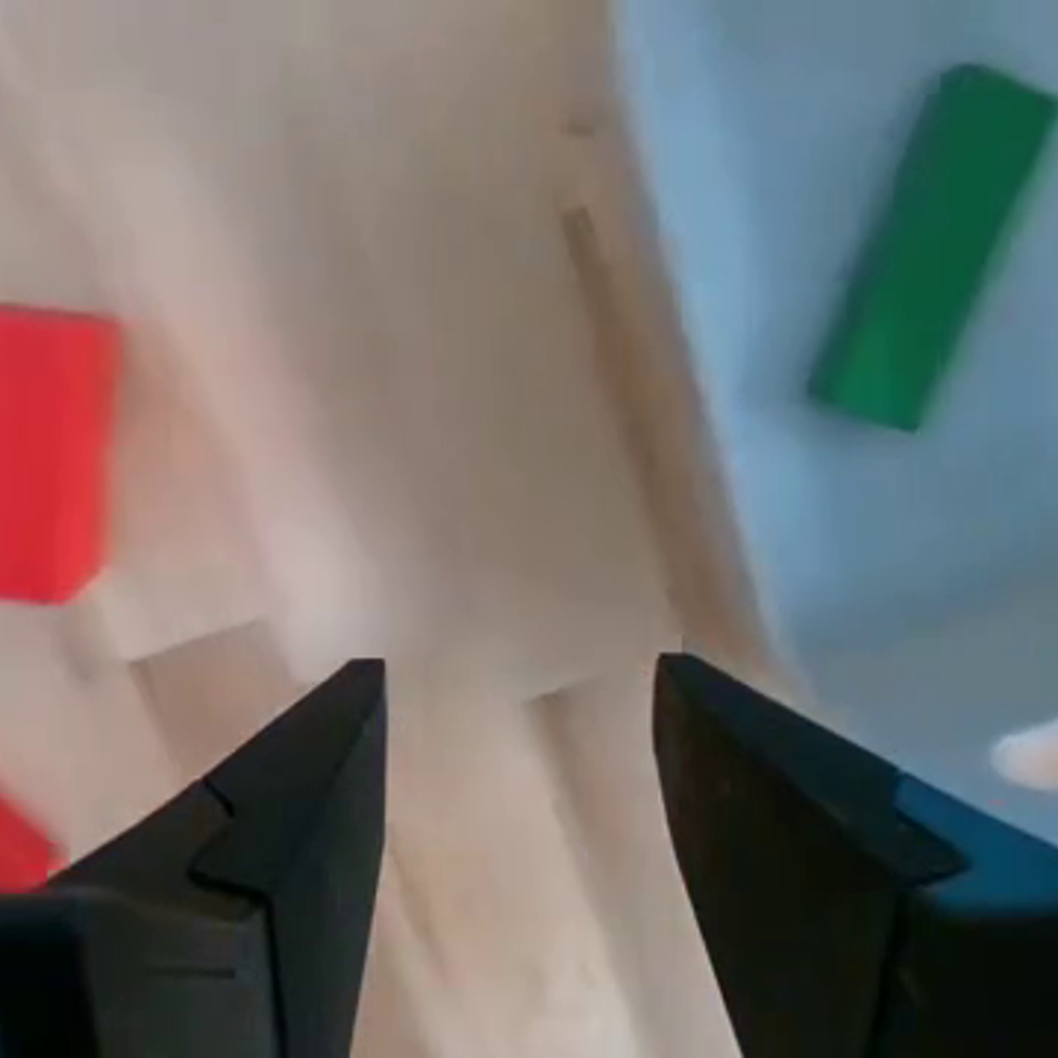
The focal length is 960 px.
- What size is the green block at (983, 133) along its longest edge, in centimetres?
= 7.6
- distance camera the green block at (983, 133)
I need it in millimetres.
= 202
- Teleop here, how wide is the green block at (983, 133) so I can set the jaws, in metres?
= 0.027
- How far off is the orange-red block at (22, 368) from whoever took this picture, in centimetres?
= 19.1
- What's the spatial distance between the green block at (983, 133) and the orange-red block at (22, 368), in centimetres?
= 20.7
